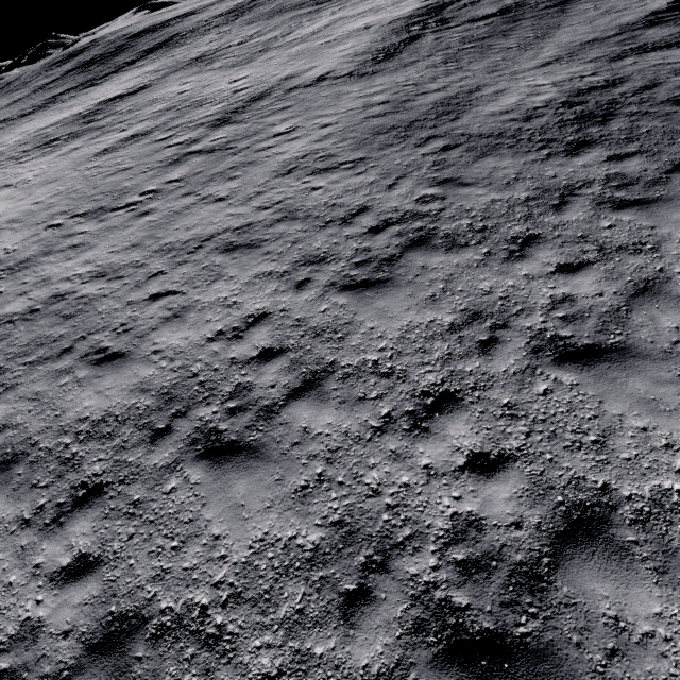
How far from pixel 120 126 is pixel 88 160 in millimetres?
6047

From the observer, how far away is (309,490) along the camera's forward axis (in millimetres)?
4812

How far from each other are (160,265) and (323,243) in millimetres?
4819

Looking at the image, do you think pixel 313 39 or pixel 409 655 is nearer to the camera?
pixel 409 655

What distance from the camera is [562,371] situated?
5.09 meters

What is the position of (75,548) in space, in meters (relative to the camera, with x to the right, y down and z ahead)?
(-3.89, 3.08, 5.02)

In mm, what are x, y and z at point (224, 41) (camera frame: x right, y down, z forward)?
(-11772, -30433, 34719)

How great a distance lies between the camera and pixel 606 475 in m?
4.16

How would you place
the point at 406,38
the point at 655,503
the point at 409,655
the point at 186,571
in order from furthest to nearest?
1. the point at 406,38
2. the point at 186,571
3. the point at 655,503
4. the point at 409,655

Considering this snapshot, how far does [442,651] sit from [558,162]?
10018 millimetres

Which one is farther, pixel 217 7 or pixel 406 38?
pixel 217 7

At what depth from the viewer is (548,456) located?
14.5ft

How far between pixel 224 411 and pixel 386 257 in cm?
464

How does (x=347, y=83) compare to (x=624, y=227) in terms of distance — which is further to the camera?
(x=347, y=83)

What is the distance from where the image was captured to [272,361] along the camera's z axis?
645 cm

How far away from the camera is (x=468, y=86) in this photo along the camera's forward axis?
496 inches

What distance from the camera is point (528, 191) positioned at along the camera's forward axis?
311 inches

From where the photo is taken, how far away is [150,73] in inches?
1395

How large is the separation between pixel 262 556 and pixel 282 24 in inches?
1684

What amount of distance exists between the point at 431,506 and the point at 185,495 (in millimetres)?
3624

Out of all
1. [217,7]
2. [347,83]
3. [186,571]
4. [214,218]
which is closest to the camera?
[186,571]

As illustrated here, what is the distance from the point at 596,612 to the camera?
11.4ft

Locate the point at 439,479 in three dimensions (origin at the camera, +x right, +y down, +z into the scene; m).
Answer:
(1.32, 1.86, 4.53)
